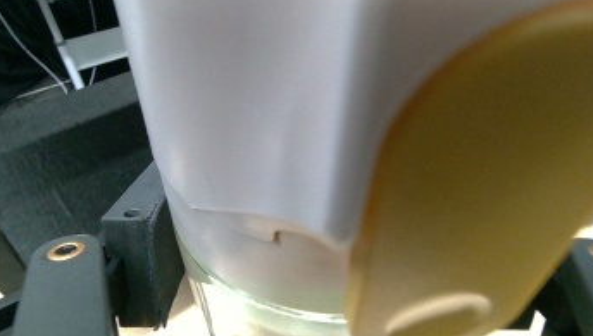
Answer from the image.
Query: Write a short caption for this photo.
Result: A close-up from a gripper of a whitish piece on a clear glass container, with a rounded yellow part at the right.
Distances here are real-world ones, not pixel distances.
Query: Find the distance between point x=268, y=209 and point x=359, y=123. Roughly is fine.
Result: 2 centimeters
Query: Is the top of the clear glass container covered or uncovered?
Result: It is covered by a whitish piece.
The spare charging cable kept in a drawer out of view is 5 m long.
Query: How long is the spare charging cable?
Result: 5 m
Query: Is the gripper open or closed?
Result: Open, with its jaws apart
